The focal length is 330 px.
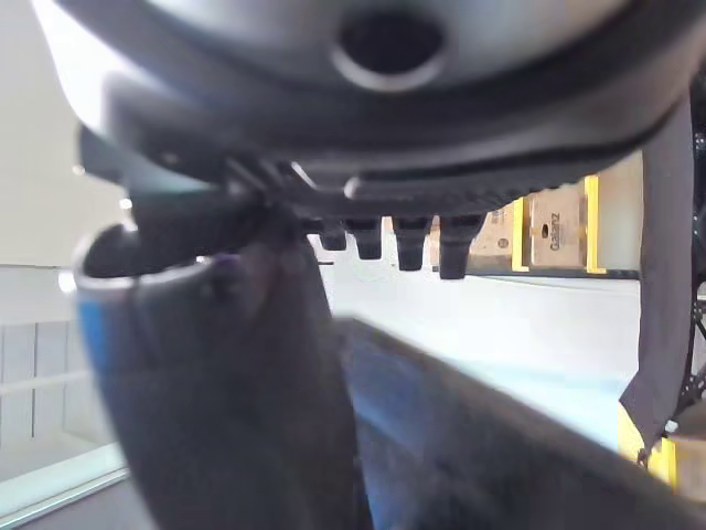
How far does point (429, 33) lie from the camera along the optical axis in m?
0.048

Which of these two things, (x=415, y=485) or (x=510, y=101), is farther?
(x=415, y=485)

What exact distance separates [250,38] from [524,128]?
0.151 feet

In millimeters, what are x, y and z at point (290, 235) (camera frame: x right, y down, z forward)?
(-14, -7, 66)

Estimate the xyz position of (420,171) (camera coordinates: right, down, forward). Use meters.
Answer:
(0.012, -0.019, 0.063)

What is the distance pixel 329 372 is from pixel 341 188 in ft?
0.120

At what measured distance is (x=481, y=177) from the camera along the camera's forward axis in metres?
0.065

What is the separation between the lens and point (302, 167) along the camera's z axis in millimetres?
63

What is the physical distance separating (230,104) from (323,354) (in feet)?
0.151

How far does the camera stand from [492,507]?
7.2 cm

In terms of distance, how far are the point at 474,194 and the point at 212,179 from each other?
54 mm

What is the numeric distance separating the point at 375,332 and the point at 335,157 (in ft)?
0.162

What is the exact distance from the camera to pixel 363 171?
0.208ft

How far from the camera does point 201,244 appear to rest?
0.064 m

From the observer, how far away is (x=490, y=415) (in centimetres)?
6.7

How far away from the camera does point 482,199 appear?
7.4cm

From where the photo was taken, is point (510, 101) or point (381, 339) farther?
point (381, 339)

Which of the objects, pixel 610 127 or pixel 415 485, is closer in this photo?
pixel 610 127

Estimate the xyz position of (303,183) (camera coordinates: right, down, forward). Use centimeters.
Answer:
(-1.1, -1.7, 6.6)

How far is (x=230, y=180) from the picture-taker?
6.7cm

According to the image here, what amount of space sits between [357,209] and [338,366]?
3.4cm
